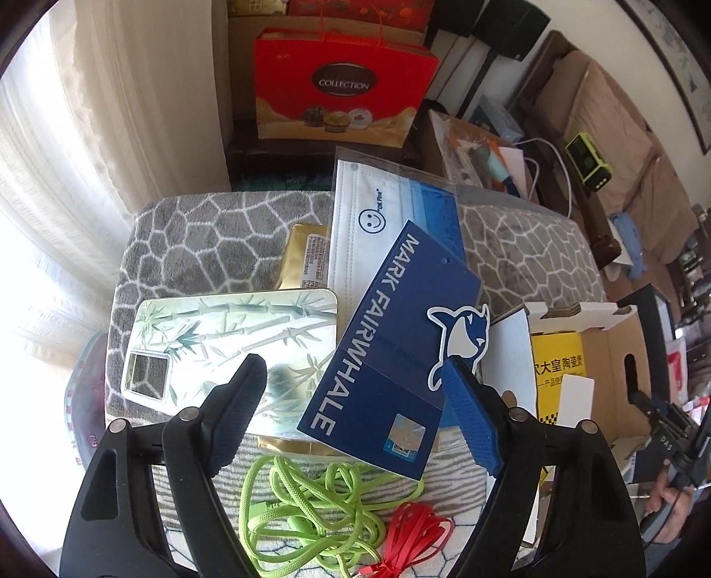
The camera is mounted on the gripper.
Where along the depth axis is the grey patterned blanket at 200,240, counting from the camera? around 19.9 cm
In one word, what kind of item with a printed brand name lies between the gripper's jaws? Card
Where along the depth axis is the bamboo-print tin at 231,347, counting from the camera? around 13.3 cm
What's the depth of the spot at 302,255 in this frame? around 15.9 cm
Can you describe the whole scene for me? A black two-jawed gripper reaches over a surface covered with a grey and white patterned cloth, where a tin, a dark blue printed card, a mask pack and some cords lie close together. An open cardboard box sits to the right, and a red gift box stands behind. A pale curtain hangs on the left, and a brown sofa is in the background on the right.
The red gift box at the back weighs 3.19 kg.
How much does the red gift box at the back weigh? The red gift box weighs 3.19 kg.
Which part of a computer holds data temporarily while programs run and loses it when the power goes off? RAM (random-access memory)
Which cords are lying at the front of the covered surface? A green cord and a red cord
